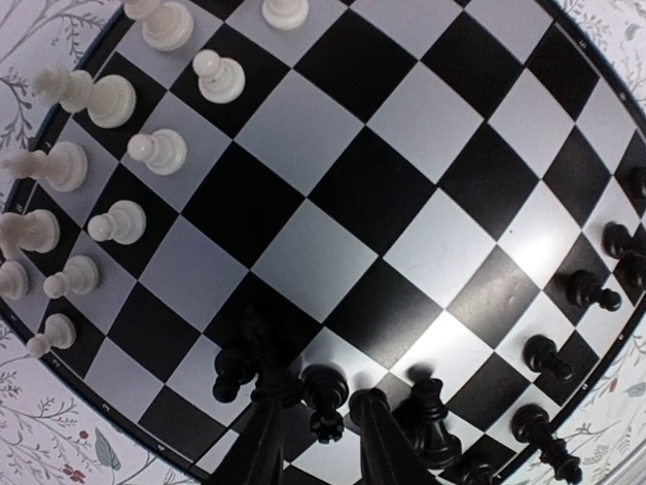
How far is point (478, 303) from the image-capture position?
123 mm

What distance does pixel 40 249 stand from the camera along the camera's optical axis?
109 mm

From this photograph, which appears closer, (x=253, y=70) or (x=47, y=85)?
(x=47, y=85)

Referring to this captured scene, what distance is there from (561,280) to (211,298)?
0.458ft

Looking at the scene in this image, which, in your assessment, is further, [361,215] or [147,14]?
[361,215]

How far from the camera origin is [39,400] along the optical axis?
0.147 m

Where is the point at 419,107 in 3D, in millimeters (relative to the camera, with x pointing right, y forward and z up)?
(33, 112, 46)

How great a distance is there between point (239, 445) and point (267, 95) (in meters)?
0.104

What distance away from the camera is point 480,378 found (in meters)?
0.129

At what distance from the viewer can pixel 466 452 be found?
0.136 metres

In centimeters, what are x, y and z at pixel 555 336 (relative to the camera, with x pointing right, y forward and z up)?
(10.2, 12.8, -4.2)

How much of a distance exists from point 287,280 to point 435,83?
0.086 meters

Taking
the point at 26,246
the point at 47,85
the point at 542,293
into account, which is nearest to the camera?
the point at 47,85

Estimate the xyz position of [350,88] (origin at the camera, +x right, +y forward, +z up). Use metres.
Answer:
(0.009, 0.110, 0.052)

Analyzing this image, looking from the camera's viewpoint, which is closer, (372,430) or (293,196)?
(372,430)

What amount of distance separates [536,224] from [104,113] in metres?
0.164

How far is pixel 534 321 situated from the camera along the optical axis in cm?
12.6

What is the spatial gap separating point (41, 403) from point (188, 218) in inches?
6.41

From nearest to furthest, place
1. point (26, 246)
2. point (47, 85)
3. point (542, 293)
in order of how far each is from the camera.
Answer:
1. point (47, 85)
2. point (26, 246)
3. point (542, 293)

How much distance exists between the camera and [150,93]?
0.354 ft

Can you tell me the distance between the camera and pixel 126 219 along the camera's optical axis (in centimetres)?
10.7

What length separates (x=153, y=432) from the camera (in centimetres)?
13.1

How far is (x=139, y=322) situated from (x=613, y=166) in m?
0.211
